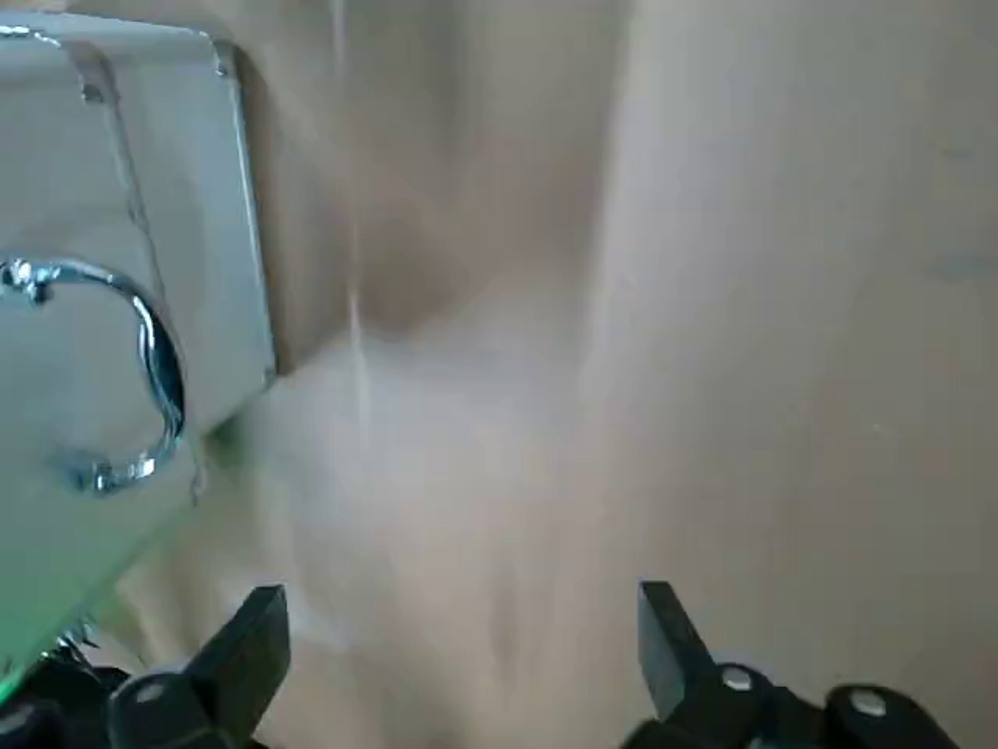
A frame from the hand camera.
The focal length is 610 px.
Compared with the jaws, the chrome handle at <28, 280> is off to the left.
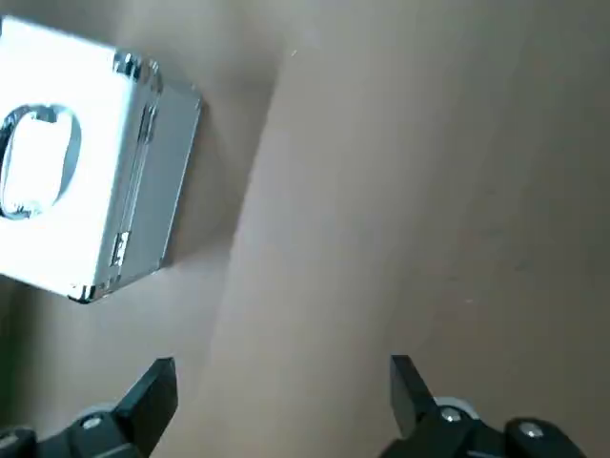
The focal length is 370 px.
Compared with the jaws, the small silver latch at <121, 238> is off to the left.
